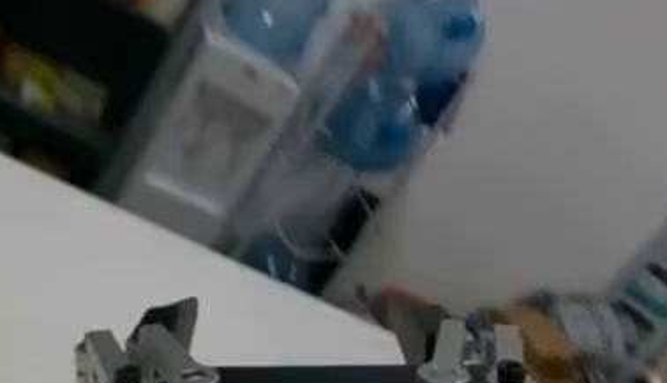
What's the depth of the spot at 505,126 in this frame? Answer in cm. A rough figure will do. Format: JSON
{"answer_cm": 218}
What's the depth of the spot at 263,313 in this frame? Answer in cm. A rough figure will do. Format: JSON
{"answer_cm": 55}
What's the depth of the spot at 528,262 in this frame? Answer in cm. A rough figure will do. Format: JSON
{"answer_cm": 242}
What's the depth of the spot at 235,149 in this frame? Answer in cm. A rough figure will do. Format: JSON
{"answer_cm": 163}
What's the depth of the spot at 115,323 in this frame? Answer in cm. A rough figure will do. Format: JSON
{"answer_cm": 40}
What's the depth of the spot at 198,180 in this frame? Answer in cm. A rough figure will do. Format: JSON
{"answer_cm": 164}
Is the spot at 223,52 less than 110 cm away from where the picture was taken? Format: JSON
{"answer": false}
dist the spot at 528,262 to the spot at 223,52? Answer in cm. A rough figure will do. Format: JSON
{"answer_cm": 156}
